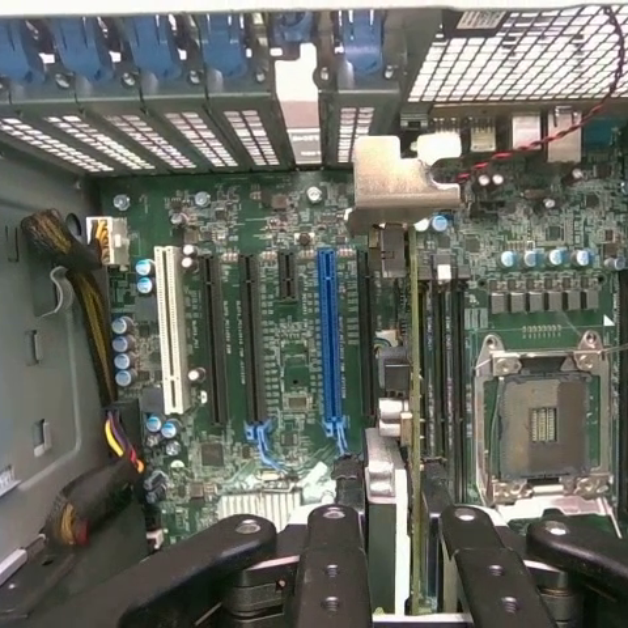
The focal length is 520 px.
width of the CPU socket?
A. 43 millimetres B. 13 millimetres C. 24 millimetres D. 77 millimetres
D
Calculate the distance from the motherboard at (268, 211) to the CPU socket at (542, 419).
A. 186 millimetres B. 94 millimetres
A
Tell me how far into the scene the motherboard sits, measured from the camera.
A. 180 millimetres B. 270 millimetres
B
